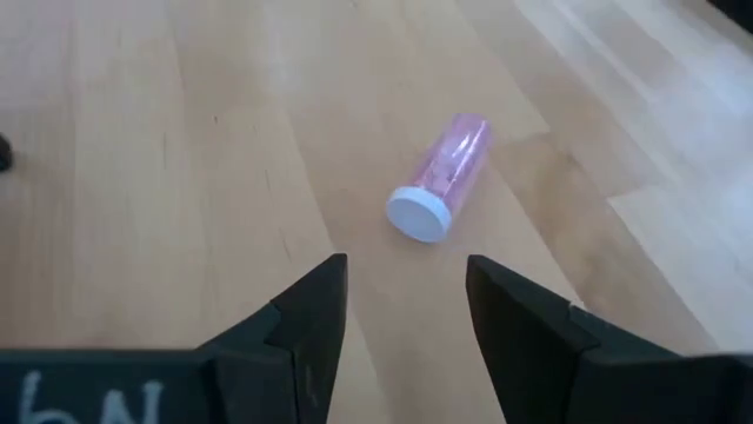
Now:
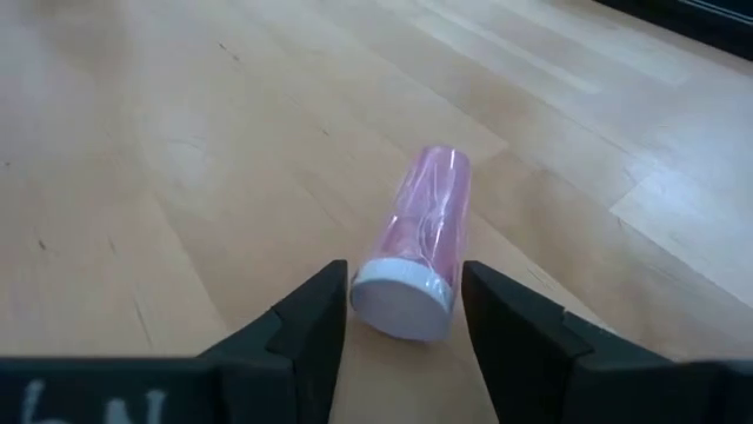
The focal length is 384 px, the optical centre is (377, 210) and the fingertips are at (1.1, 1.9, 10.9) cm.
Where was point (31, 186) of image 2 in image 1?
[208, 77]
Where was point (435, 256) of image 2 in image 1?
[448, 192]
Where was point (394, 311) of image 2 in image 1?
[412, 221]
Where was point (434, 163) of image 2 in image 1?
[465, 126]
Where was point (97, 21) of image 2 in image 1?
out of view
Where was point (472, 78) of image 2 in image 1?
[550, 70]
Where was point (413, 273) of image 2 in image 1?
[430, 201]
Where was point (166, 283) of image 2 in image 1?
[283, 161]
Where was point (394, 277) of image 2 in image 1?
[417, 200]
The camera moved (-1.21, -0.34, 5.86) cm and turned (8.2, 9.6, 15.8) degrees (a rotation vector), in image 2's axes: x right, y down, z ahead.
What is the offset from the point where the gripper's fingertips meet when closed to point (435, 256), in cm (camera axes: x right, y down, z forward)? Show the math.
Match in image 1: (448, 192)
Lens distortion: small
With the camera's turn undone = (448, 192) rotated by (-8.2, -9.6, -15.8) degrees = (384, 237)
Shift in x = 384 - 435 = -51 px
Pixels from centre = 384 - 377 = 7 px
Depth = (focal length * move right - pixels from centre * move ahead) / shift = (384 * (-1.21) - 7 * 5.86) / (-51) = (-464.64 - 41.02) / (-51) = -505.66 / (-51) = 9.9 cm
Right of the camera = (x - centre x) * depth / focal length = (435 - 377) * 9.9 / 384 = 1.5 cm
Down from the camera = (y - centre y) * depth / focal length = (256 - 210) * 9.9 / 384 = 1.2 cm
From the fingertips = (right, down, depth) - fingertips = (1.5, 1.2, 9.9) - (1.1, 1.9, 10.9) = (0.4, -0.7, -1.0) cm
Is that point where the fingertips would close? yes
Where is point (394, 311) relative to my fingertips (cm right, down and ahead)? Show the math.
Match in image 1: (412, 221)
Lens distortion: small
With the camera's turn undone = (412, 221) rotated by (-8.2, -9.6, -15.8) degrees = (358, 275)
Shift in x = 358 - 394 = -36 px
Pixels from centre = 358 - 377 = -19 px
Depth = (focal length * move right - pixels from centre * move ahead) / shift = (384 * (-1.21) - (-19) * 5.86) / (-36) = (-464.64 - (-111.34)) / (-36) = -353.3 / (-36) = 9.8 cm
Right of the camera = (x - centre x) * depth / focal length = (394 - 377) * 9.8 / 384 = 0.4 cm
Down from the camera = (y - centre y) * depth / focal length = (311 - 210) * 9.8 / 384 = 2.6 cm
From the fingertips = (right, down, depth) - fingertips = (0.4, 2.6, 9.8) - (1.1, 1.9, 10.9) = (-0.7, 0.7, -1.1) cm
Is that point where the fingertips would close? yes
